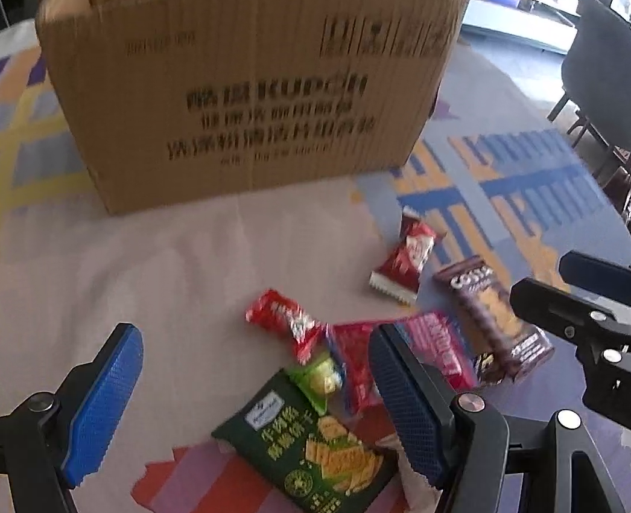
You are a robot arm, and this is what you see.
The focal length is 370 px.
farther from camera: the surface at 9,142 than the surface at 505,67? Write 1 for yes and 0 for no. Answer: 0
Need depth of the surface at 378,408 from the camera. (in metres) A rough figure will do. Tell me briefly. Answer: Around 0.19 m.
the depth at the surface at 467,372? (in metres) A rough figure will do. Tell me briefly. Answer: Roughly 0.19 m from the viewpoint.
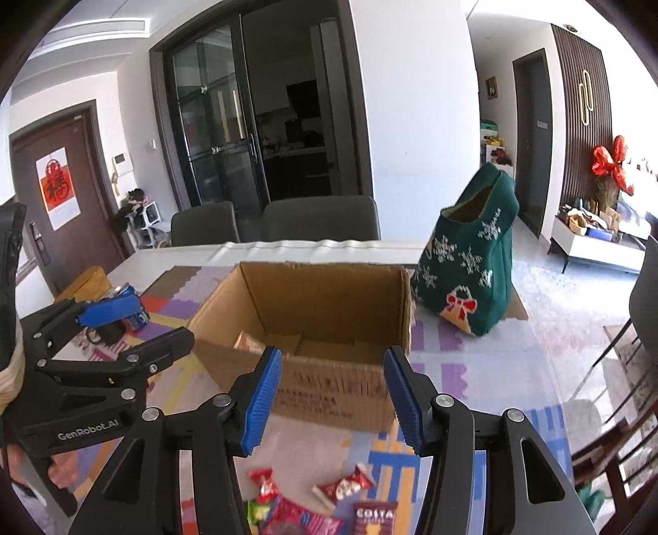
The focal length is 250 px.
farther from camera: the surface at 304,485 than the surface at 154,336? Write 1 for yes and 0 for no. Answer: 0
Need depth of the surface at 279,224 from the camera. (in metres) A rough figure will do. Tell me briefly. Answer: Around 0.77 m.
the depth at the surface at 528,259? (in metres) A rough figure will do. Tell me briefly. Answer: Roughly 1.76 m from the viewpoint.
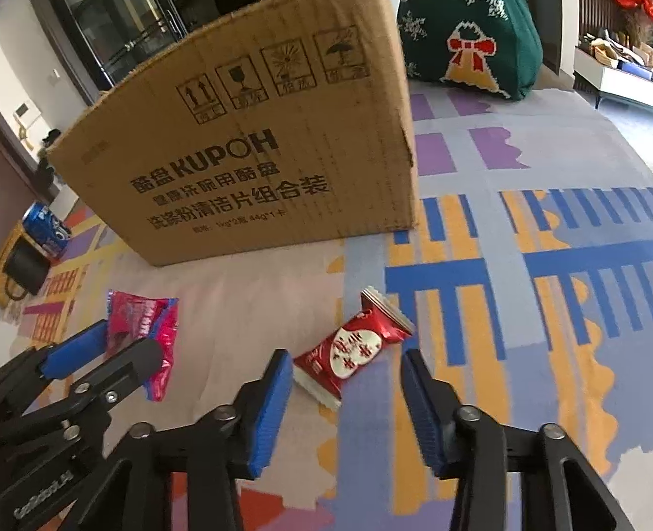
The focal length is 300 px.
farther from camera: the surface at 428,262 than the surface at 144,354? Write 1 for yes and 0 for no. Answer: 1
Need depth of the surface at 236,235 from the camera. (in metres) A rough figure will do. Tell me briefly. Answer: Around 0.20 m.
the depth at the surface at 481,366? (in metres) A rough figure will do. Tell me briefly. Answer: Roughly 0.13 m from the viewpoint.
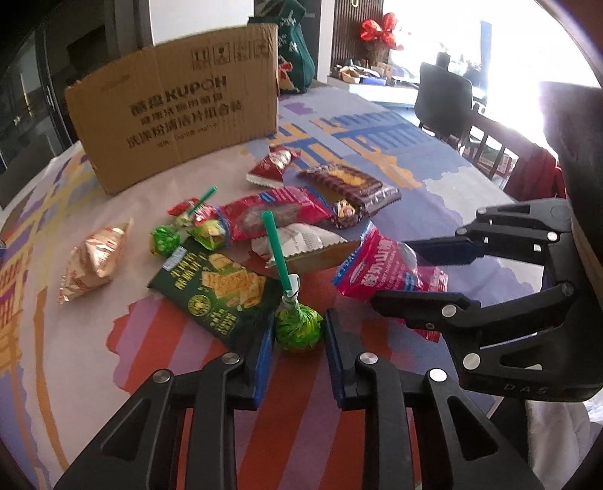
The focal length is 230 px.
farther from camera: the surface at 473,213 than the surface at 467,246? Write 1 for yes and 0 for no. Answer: 1
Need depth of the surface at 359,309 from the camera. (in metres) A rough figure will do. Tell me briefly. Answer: Around 0.14 m.
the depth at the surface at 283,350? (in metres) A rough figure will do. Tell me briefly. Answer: Roughly 0.12 m from the viewpoint.
